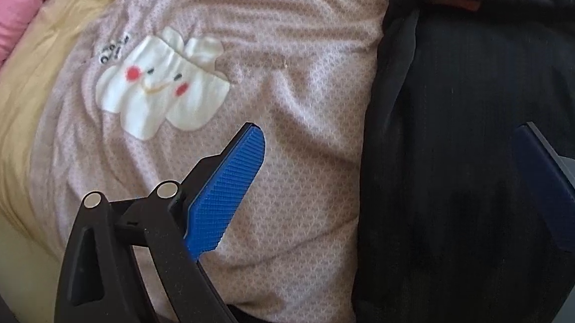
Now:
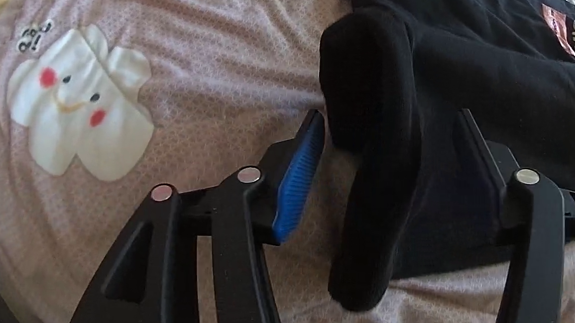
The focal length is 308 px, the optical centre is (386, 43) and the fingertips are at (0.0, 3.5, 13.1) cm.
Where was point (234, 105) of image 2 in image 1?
[292, 56]
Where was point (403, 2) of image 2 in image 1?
out of view
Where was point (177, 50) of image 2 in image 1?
[242, 30]
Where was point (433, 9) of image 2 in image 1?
out of view
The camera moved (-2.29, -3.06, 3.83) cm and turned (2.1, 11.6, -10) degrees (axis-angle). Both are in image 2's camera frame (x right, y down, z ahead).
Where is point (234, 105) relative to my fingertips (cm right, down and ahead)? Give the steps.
Same point in image 1: (292, 56)
Lens distortion: too large to triangulate
Estimated depth ~ 14.3 cm
Right of the camera ~ -7.9 cm
Down from the camera ~ 3.2 cm
From the fingertips = (right, down, depth) - fingertips = (-7.9, 3.2, 14.3) - (0.0, 3.5, 13.1) = (-7.9, -0.3, 1.2) cm
Between the fingers? no
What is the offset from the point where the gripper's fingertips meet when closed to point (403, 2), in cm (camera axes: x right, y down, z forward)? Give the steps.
Same point in image 1: out of view, so can't triangulate
Estimated depth ~ 23.2 cm
Right of the camera = (x - centre x) * depth / focal length = (403 - 386) * 23.2 / 308 = 1.3 cm
Down from the camera = (y - centre y) * depth / focal length = (2 - 43) * 23.2 / 308 = -3.1 cm
From the fingertips = (right, down, depth) - fingertips = (1.3, -3.1, 23.2) - (0.0, 3.5, 13.1) = (1.3, -6.6, 10.1) cm
Between the fingers? no
